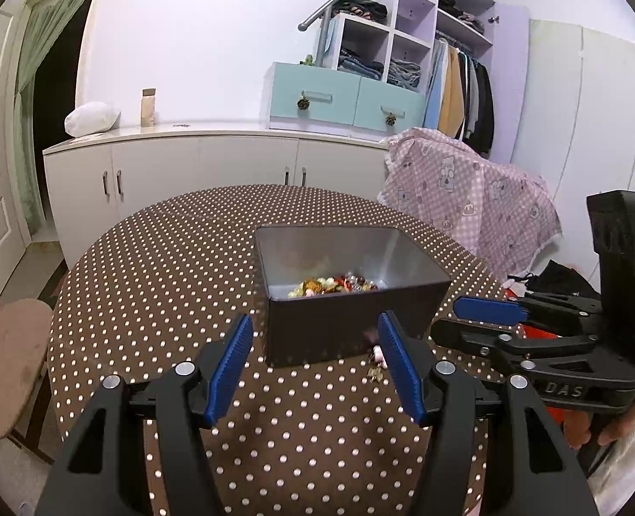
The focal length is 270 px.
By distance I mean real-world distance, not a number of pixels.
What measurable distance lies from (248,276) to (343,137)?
0.947m

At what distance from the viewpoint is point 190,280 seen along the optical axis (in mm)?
239

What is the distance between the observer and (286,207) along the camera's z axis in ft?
1.405

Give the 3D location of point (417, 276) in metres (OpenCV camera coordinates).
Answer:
(0.090, 0.017, 0.225)

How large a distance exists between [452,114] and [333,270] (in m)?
1.227

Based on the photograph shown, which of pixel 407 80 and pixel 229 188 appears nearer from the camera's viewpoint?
pixel 229 188

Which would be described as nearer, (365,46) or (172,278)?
(172,278)

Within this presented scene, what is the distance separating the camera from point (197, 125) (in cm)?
98.7

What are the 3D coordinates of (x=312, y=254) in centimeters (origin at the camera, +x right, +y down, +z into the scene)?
(-0.4, -0.3, 24.3)

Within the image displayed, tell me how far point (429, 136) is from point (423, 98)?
22.6cm

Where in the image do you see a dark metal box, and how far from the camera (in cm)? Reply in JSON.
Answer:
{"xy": [335, 320], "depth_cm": 16.3}

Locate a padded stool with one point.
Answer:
(9,354)

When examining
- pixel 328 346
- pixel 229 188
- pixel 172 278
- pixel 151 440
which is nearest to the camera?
pixel 151 440

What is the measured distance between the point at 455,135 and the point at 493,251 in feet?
2.011

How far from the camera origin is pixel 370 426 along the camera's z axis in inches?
5.68

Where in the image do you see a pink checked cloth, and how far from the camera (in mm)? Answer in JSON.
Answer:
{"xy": [464, 191], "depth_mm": 769}

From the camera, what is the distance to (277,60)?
1.074m

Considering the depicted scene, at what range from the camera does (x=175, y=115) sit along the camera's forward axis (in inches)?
42.54

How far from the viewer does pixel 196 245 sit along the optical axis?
294 mm

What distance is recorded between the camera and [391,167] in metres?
1.071

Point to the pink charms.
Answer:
[376,356]
